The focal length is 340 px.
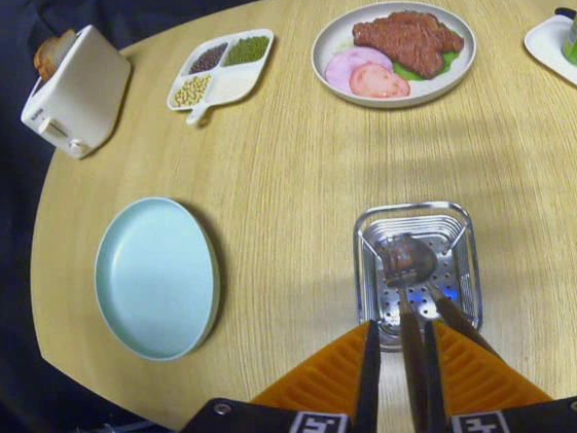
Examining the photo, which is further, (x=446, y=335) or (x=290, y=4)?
(x=290, y=4)

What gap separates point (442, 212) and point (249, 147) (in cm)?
24.4

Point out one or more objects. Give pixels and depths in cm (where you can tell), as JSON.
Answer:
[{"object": "empty plate", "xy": [156, 278], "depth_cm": 39.2}, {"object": "wire cutlery holder", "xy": [417, 271]}, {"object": "desk", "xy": [560, 219], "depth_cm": 23.6}]

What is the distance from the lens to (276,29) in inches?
19.32

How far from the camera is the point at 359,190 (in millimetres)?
330

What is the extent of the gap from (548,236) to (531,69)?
0.794 feet

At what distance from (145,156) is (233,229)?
9.18 inches

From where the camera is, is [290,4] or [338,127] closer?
[338,127]

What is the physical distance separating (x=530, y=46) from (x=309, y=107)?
0.30 meters

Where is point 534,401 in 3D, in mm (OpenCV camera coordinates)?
(62, 65, 63)

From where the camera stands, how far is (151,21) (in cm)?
70.0

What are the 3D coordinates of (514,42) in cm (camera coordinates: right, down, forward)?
(27.5, -26.5, 30.9)

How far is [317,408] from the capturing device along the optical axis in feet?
0.28

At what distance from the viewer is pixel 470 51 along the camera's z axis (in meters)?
0.31

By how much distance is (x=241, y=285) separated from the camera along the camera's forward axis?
0.35 meters

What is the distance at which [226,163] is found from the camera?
0.41m

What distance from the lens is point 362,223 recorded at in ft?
1.03
